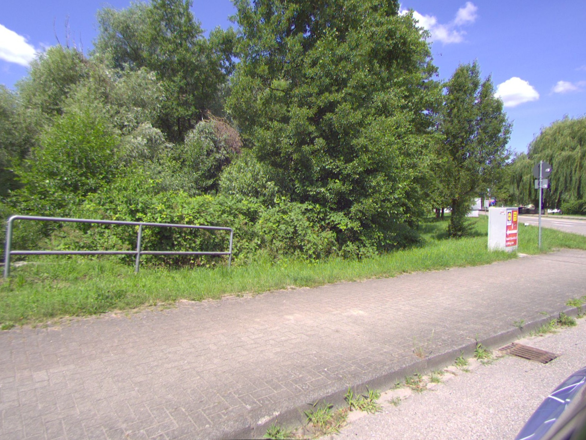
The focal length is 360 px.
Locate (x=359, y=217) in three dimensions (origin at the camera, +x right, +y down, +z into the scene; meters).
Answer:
(2.10, -0.06, 11.69)

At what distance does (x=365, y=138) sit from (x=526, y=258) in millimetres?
5598

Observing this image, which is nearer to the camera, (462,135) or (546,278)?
(546,278)

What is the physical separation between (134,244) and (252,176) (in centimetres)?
497

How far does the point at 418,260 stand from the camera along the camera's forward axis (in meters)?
8.86

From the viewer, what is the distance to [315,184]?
37.1ft

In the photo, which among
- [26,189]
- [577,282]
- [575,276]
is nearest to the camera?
[577,282]

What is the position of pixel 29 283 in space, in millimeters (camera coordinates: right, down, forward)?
(-3697, 853, 4861)

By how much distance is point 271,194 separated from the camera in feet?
38.6

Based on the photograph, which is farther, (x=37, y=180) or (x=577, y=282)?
(x=37, y=180)

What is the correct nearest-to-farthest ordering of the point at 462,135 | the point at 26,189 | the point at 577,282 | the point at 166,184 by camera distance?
the point at 577,282 → the point at 26,189 → the point at 166,184 → the point at 462,135

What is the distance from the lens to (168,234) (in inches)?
316

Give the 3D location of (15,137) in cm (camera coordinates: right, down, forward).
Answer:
(-1688, -484, 2095)

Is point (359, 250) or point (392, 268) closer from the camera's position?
point (392, 268)

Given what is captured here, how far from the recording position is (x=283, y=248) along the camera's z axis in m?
8.94

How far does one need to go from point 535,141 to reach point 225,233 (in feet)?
248

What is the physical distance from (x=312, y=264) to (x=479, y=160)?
16385mm

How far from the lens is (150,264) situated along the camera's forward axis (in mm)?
7581

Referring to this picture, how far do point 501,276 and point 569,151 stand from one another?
66848 mm

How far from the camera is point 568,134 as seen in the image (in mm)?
62460

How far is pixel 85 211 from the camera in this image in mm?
8527

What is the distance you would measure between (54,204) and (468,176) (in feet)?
65.9

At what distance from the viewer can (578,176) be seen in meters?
60.3
